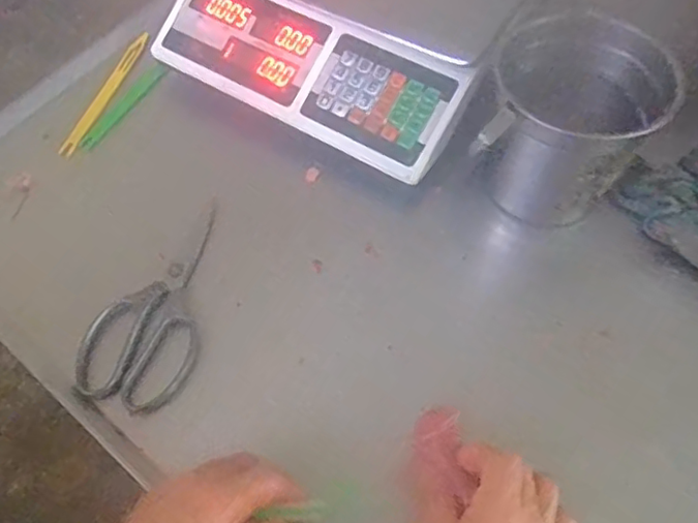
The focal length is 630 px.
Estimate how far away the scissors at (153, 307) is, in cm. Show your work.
Edges: (214, 201), (76, 396)
True size across the view ≈ 20.7 cm
Apparent size = √((214 - 76)² + (396 - 201)²) = 239 px
Depth = focal length · true size / apparent size = 630 · 20.7 / 239 = 54.6 cm
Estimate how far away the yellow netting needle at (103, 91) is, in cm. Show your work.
Edges: (146, 32), (63, 157)
True size across the view ≈ 16.0 cm
Apparent size = √((146 - 63)² + (157 - 32)²) = 150 px
Depth = focal length · true size / apparent size = 630 · 16.0 / 150 = 67.2 cm
